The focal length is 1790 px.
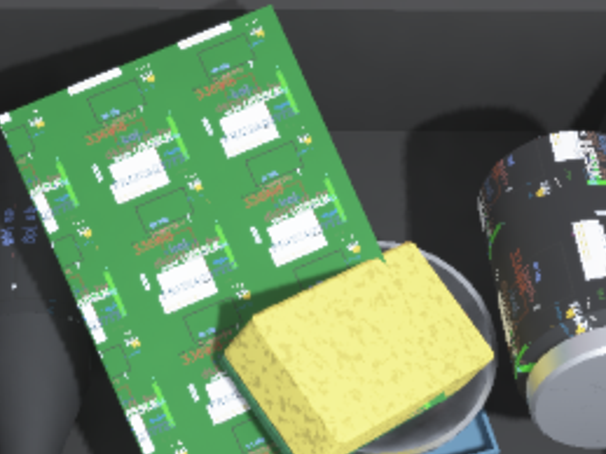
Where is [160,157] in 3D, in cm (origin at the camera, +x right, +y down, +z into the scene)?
(-6.7, -3.2, 83.9)

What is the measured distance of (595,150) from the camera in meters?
0.859

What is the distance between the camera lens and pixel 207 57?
0.849 m

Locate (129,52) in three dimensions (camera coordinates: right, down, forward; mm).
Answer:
(-89, -90, 933)

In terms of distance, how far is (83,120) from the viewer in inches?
33.05

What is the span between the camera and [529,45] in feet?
3.090

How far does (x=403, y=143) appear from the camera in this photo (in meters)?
1.009

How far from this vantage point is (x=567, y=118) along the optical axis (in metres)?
1.008

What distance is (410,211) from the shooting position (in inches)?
38.93

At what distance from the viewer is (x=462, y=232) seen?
3.231ft

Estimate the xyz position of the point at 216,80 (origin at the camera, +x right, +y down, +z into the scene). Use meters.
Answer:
(-0.041, -0.068, 0.847)

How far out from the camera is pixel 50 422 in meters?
0.868
